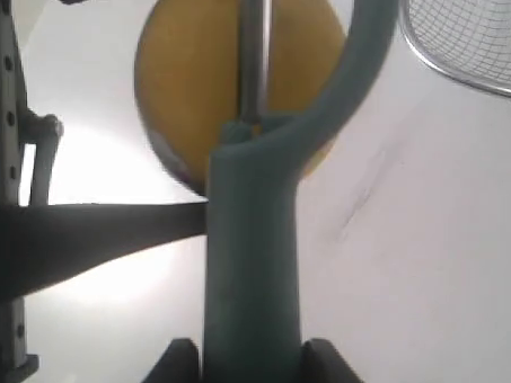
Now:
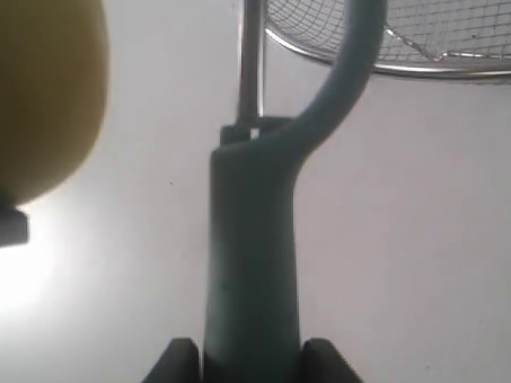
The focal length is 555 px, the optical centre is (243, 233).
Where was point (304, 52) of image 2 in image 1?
[441, 69]
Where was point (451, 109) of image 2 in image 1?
out of view
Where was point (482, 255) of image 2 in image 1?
out of view
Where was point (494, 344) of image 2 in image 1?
out of view
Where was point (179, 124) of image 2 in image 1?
hidden
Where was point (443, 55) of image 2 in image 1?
out of view
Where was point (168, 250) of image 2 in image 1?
[298, 237]
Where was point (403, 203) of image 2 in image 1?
out of view
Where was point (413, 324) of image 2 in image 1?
out of view
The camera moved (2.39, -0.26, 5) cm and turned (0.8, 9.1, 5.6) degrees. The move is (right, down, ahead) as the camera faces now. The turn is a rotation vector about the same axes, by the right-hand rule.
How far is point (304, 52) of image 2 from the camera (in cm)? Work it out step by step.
Match in image 1: (441, 69)
Lens distortion: small
With the camera's turn undone = (441, 69) rotated by (-0.8, -9.1, -5.6) degrees = (330, 70)
Disparity in x = 330 - 304 = 26 px
Pixels from centre = 330 - 243 = 87 px
Depth = (focal length * move right - pixels from centre * move ahead) / disparity = (555 * 2.39 - 87 * 5) / 26 = (1326.45 - 435) / 26 = 891.45 / 26 = 34.3 cm
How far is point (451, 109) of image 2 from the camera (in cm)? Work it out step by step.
Match in image 1: out of view, so can't triangulate
Estimated depth ~ 27.5 cm
